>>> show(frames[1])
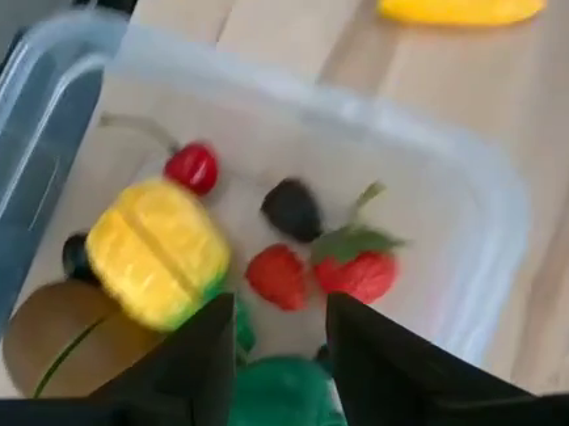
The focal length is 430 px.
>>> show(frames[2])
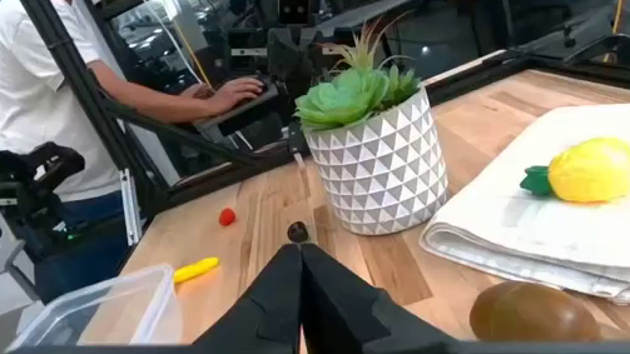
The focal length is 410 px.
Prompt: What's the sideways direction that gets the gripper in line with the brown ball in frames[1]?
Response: Left

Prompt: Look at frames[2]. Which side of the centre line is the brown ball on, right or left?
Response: Right

